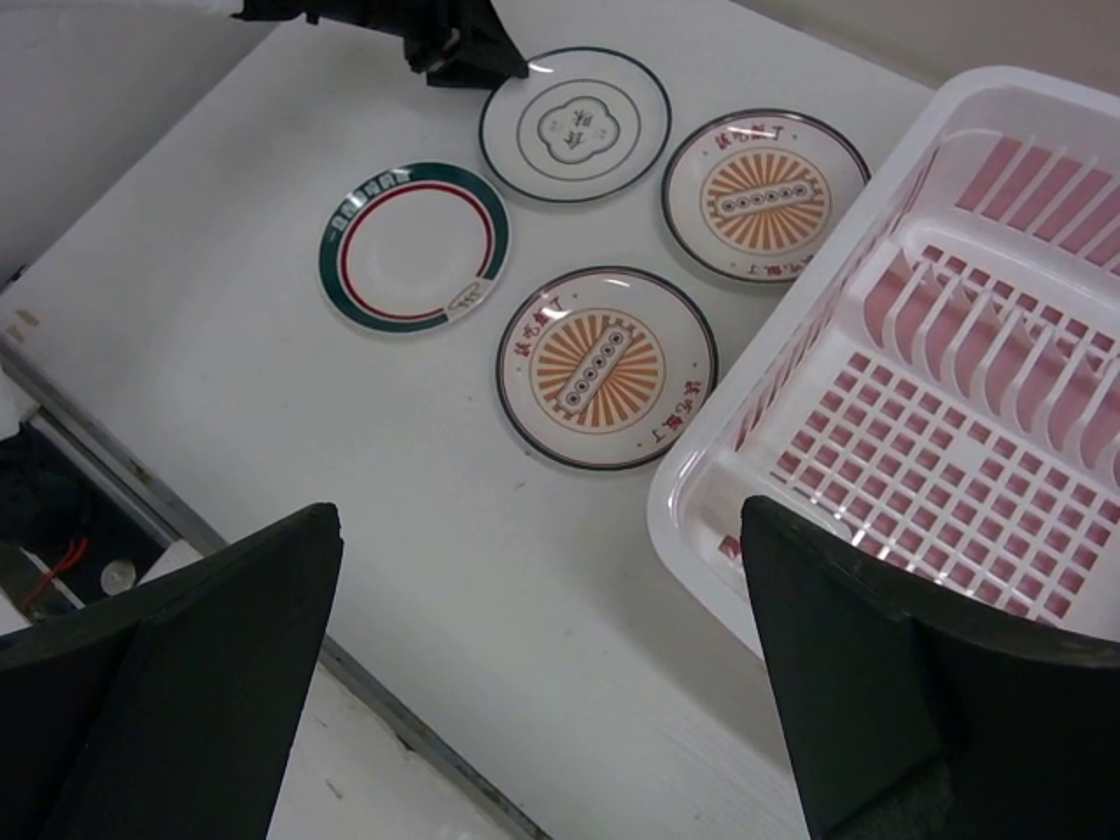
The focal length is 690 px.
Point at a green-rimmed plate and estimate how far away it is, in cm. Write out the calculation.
Pixel: (413, 245)
Edges: (321, 248), (508, 248)
Span in pixels = 508 - 321 = 187 px
Real span ≈ 17.6 cm
Distance = focal length * real span / span in pixels = 690 * 17.6 / 187 = 64.9 cm
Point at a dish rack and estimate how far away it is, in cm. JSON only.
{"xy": [923, 401], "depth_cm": 52.2}
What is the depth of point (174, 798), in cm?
8.6
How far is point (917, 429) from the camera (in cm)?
51.8
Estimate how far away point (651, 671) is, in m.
0.50
